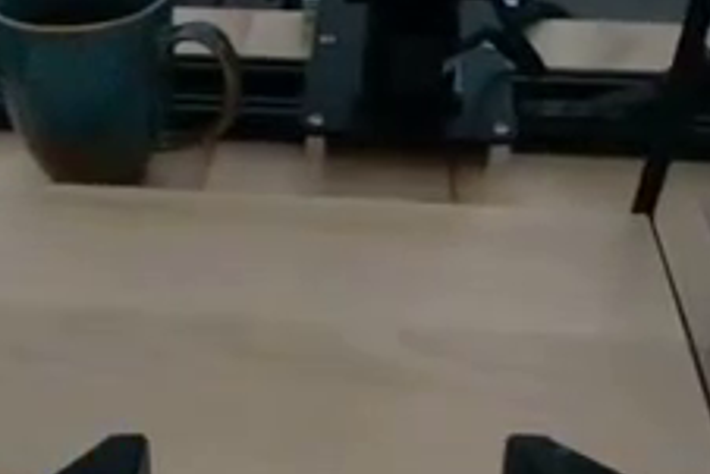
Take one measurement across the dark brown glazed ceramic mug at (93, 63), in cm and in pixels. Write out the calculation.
Real size: about 9.8 cm
Edge pixels: (8, 108), (172, 23)
Size in pixels = sqrt((172 - 8)^2 + (108 - 23)^2) = 185 px
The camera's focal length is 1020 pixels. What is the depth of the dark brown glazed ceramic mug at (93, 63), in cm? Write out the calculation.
Depth = focal length * real size / size in pixels = 1020 * 9.8 / 185 = 54.0 cm
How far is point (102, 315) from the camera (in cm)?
43.6
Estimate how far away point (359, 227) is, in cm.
48.0
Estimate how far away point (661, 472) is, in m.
0.364
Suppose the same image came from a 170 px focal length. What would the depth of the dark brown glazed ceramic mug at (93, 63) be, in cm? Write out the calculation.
Depth = focal length * real size / size in pixels = 170 * 9.8 / 185 = 9.0 cm
